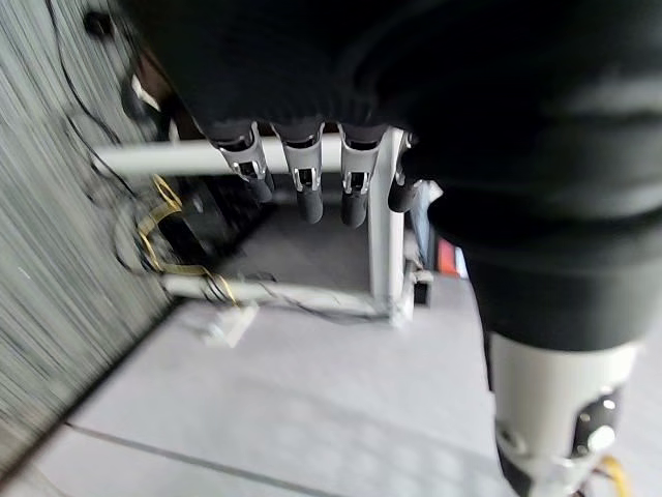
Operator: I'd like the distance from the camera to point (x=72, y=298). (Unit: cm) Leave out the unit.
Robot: 67.3
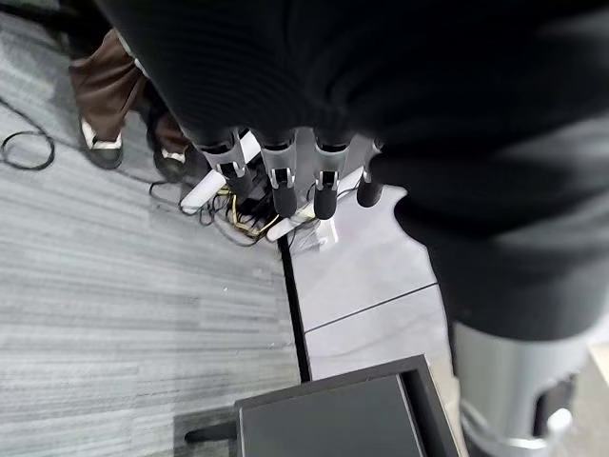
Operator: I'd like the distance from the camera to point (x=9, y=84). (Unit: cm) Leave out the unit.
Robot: 65.4
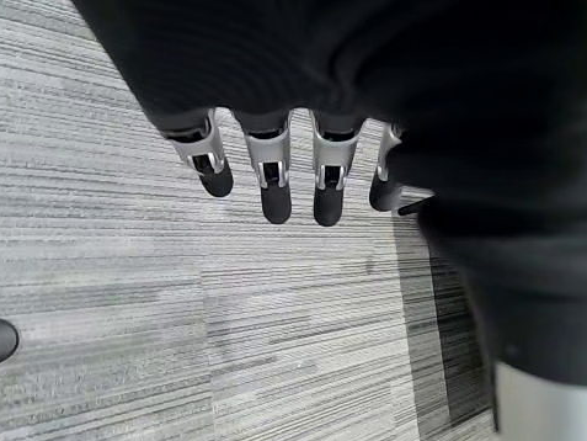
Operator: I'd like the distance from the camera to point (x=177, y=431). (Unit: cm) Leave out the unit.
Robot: 56.5
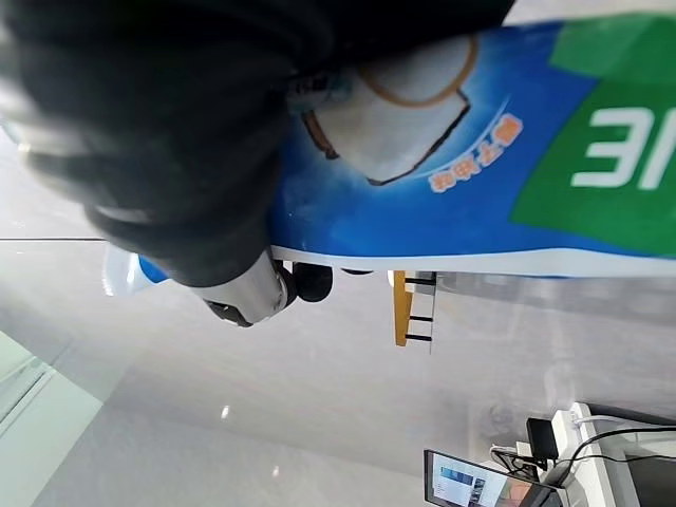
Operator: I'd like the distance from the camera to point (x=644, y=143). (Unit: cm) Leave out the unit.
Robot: 7.7
